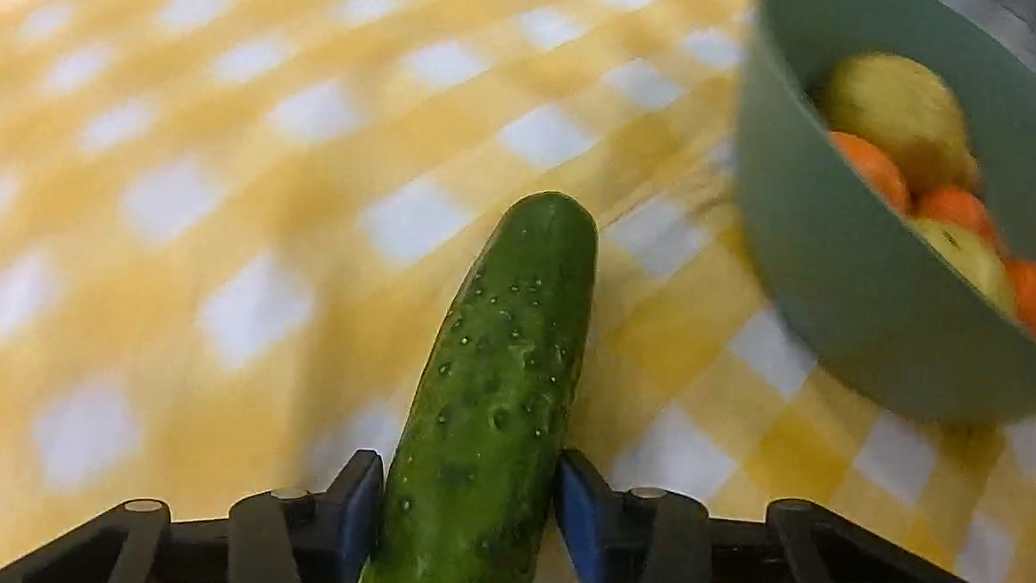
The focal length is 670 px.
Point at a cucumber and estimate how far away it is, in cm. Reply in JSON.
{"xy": [490, 427], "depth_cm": 13.1}
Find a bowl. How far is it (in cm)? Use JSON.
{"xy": [874, 284], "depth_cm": 15.6}
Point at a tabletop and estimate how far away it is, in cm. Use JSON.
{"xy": [160, 159], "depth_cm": 21.6}
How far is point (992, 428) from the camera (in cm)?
19.5
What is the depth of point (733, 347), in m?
0.201
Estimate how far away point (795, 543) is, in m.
0.082
